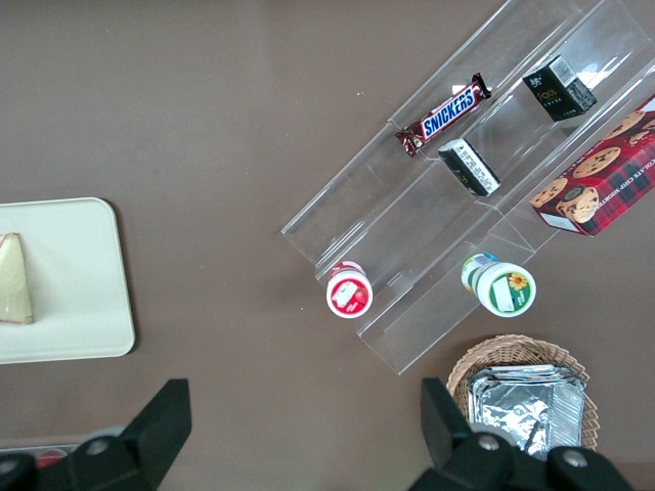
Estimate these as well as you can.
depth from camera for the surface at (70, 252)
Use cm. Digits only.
62.3

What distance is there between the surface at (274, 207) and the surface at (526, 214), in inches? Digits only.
13.7

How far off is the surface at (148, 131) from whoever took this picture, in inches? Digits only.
23.3

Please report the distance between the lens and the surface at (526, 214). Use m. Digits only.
0.534

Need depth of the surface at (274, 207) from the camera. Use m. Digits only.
0.605

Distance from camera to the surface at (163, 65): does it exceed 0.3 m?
yes

